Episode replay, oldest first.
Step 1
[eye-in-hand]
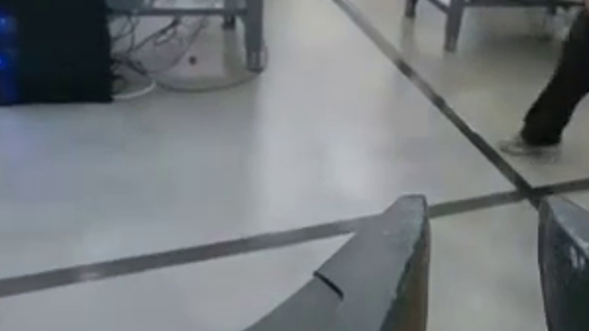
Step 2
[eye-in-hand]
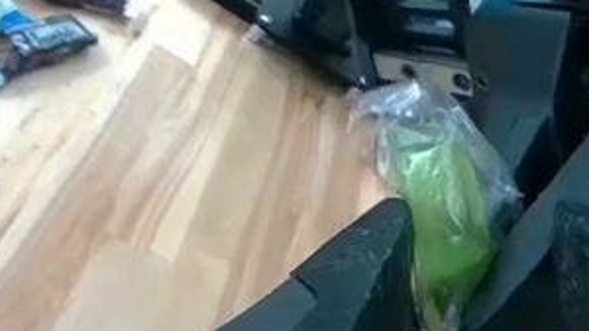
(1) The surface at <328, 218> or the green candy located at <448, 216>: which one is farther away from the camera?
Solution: the surface at <328, 218>
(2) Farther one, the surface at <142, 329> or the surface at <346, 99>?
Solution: the surface at <346, 99>
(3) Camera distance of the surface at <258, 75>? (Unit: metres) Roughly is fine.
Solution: 0.6 m
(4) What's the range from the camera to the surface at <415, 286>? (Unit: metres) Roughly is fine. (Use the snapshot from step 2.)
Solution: 0.1 m
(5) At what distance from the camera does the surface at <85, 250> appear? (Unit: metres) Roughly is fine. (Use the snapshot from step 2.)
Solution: 0.4 m
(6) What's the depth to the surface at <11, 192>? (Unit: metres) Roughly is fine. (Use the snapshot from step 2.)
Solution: 0.4 m
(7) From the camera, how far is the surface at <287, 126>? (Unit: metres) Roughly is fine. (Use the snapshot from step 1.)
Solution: 2.8 m
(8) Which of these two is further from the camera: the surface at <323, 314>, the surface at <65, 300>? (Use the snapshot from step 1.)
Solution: the surface at <65, 300>
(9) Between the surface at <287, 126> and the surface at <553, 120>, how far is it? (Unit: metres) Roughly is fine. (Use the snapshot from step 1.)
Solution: 1.1 m
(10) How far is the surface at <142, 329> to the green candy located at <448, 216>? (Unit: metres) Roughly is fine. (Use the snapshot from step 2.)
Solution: 0.3 m
